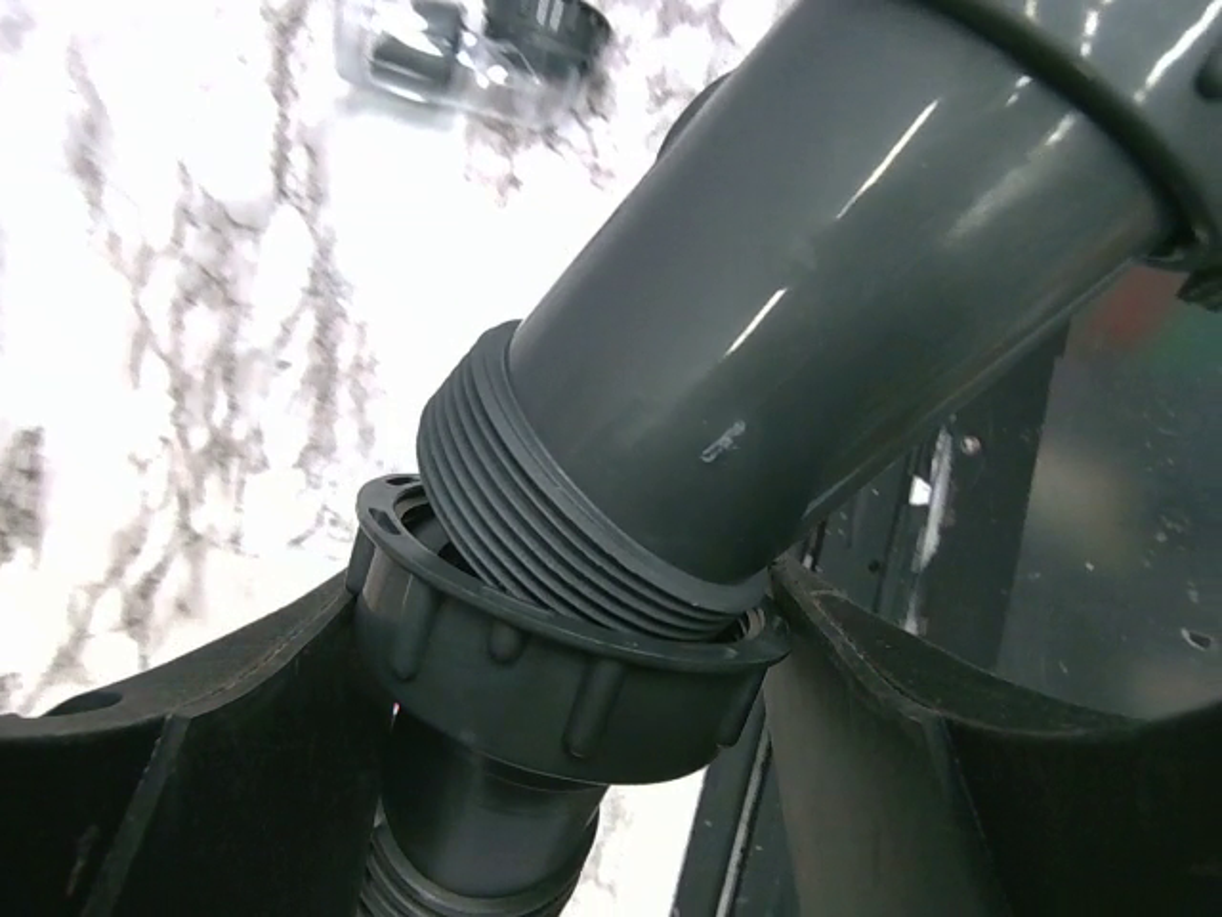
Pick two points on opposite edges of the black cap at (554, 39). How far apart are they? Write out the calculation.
Physical size ≈ 5.8 cm
Edges: (493, 39), (608, 39)
Size in the image = 608 - 493 = 115 px
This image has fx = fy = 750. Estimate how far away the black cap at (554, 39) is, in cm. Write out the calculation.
Depth = focal length × physical size / size in the image = 750 × 5.8 / 115 = 37.8 cm
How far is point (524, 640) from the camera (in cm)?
8.5
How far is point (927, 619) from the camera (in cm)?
43.7
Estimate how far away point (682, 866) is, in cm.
40.9
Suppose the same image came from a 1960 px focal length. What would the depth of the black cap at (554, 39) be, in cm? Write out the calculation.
Depth = focal length × physical size / size in the image = 1960 × 5.8 / 115 = 98.9 cm
